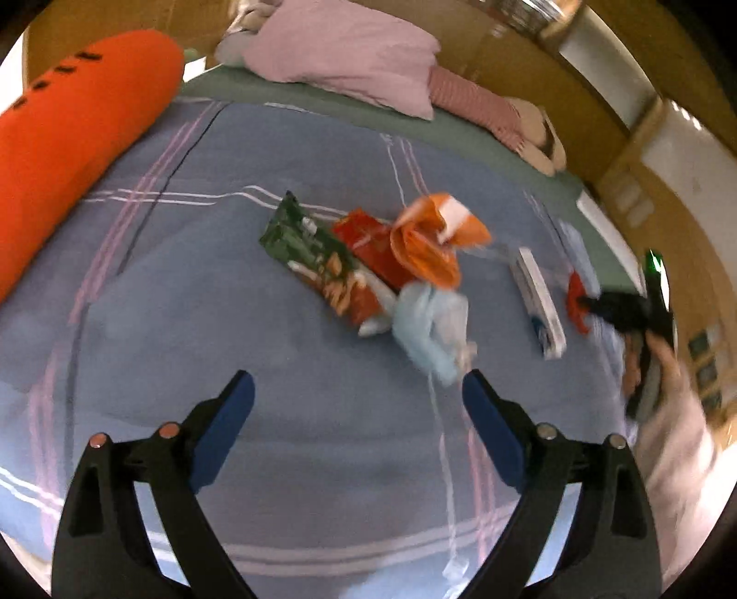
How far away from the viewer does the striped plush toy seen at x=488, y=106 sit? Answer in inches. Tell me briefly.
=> Maybe 28.2 inches.
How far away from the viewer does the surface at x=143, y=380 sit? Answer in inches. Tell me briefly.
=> Maybe 5.8 inches.
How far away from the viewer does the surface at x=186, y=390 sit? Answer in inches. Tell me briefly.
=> Maybe 6.2 inches.
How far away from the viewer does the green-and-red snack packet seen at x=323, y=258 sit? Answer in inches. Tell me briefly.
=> Maybe 8.4 inches.
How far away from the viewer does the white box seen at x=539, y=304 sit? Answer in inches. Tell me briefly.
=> Maybe 11.2 inches.
